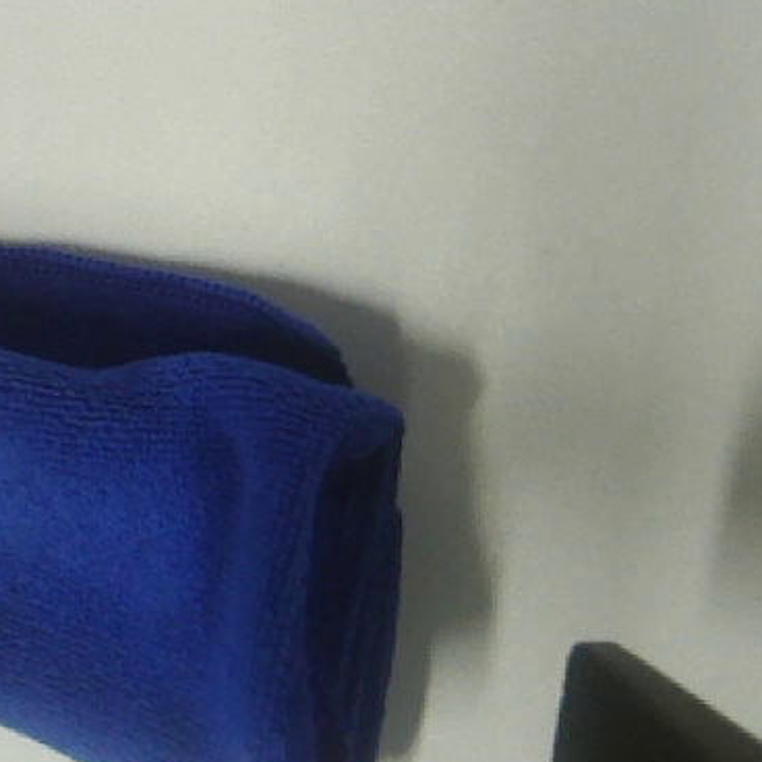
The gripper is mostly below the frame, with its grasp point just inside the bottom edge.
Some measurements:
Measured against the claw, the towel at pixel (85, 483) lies left.
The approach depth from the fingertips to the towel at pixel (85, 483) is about 5 cm.
